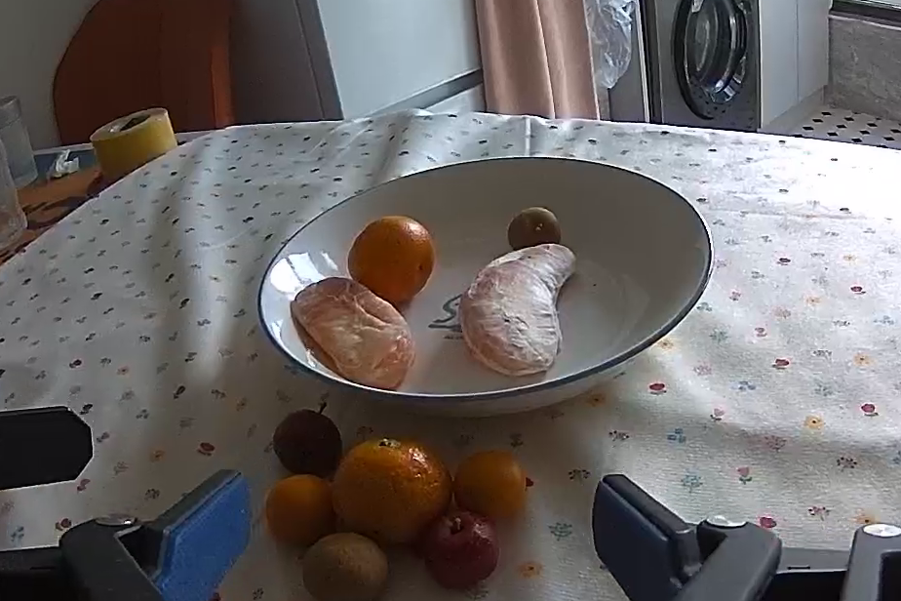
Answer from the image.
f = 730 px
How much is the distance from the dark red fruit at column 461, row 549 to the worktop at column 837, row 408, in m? 0.159 meters
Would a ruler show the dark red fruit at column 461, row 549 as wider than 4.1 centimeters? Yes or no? no
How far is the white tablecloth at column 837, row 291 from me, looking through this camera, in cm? 31.2 centimeters
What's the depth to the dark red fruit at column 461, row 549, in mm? 219 millimeters
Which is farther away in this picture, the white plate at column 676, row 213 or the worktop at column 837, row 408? the white plate
